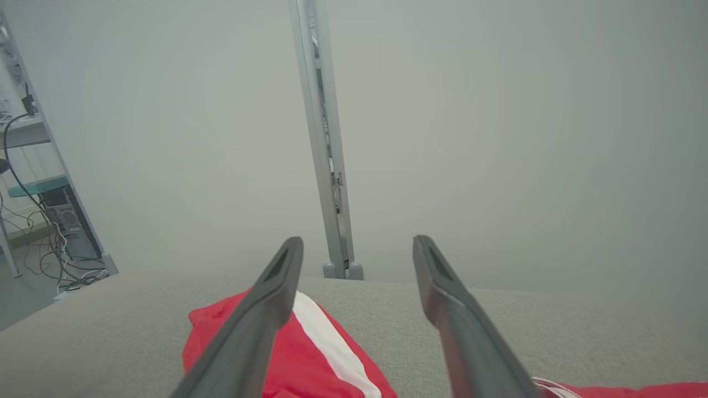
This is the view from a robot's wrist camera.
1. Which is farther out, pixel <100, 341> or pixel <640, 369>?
pixel <100, 341>
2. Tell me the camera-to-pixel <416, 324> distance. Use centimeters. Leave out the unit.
34.3
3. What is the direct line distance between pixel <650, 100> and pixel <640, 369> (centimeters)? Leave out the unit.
44.5
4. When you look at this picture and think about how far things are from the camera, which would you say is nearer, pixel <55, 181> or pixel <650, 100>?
pixel <650, 100>
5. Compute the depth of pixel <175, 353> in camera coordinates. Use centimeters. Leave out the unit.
33.8
